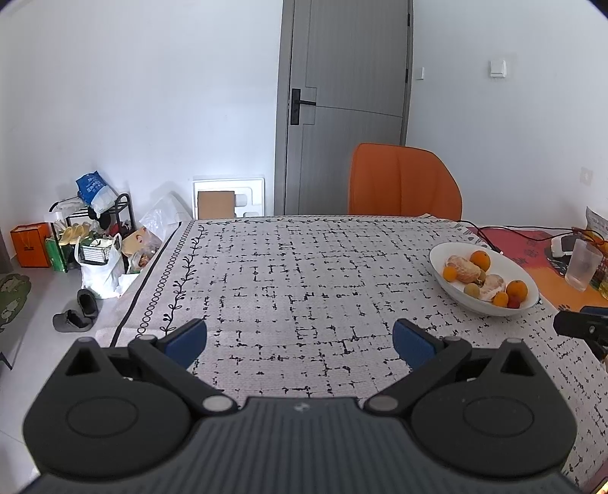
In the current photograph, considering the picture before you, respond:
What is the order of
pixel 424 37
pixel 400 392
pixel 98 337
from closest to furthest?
pixel 400 392 < pixel 98 337 < pixel 424 37

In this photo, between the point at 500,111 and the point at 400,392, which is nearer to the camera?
the point at 400,392

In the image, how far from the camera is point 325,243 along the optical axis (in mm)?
519

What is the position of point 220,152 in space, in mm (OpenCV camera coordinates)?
(-512, -636, 1657)

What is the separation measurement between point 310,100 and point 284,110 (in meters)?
0.175

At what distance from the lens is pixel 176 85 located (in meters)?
1.400

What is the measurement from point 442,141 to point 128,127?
194.0 centimetres

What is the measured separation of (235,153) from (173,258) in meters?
1.405

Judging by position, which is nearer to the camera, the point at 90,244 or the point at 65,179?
the point at 90,244

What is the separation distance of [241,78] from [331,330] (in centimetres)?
166.7

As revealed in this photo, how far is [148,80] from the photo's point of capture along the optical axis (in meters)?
1.338

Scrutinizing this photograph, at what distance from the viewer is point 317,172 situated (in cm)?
180.2

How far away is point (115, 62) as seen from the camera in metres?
1.210

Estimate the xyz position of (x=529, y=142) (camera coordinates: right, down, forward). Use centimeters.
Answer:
(90.3, -44.0, 78.1)

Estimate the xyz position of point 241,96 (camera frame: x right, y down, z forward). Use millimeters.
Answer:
(-366, -962, 1512)

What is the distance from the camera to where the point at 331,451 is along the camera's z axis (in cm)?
4.5

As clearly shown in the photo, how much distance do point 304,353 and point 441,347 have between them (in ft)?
0.717

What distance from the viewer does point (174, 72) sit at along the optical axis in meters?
1.356

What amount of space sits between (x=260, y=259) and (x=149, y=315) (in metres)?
0.201

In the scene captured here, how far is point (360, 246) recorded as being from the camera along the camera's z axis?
0.515m

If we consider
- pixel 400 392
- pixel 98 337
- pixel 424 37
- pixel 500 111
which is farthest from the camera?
pixel 424 37

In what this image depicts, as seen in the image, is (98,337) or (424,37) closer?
(98,337)

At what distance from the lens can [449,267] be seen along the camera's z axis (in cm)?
41.5
